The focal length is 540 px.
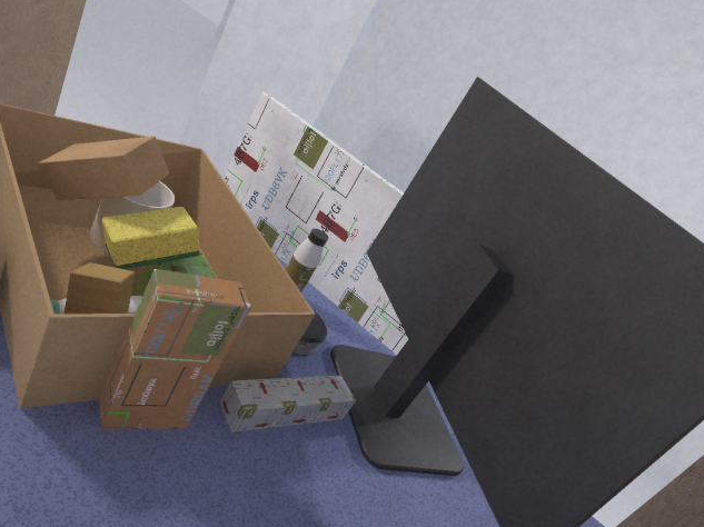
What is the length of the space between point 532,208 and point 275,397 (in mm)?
385

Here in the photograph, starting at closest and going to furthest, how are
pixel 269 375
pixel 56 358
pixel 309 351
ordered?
pixel 56 358
pixel 269 375
pixel 309 351

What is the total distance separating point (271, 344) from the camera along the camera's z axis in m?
0.668

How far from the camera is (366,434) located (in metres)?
0.714

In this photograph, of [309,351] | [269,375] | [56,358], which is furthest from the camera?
[309,351]

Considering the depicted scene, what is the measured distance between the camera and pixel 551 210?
0.636 metres

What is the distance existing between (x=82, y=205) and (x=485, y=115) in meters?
0.615

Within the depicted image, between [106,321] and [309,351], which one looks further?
[309,351]

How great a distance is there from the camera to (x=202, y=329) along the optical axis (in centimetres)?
50.9

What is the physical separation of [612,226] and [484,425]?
0.877 feet

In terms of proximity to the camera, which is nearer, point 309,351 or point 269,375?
point 269,375

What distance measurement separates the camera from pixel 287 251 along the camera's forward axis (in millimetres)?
1338

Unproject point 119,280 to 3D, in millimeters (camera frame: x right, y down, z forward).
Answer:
(-237, 18, 553)

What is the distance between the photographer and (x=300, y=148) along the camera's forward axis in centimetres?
126.0

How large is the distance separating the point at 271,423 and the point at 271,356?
0.271 ft

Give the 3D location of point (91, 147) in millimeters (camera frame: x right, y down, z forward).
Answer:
(-331, -148, 689)

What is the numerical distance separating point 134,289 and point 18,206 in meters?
0.194

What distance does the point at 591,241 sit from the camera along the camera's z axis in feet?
1.896

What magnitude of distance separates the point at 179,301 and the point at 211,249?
391 millimetres

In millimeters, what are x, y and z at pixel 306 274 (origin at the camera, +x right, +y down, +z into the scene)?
(-73, 17, 863)

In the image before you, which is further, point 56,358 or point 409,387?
point 409,387

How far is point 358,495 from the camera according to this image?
63.8 cm

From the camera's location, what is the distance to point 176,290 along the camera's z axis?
1.576ft
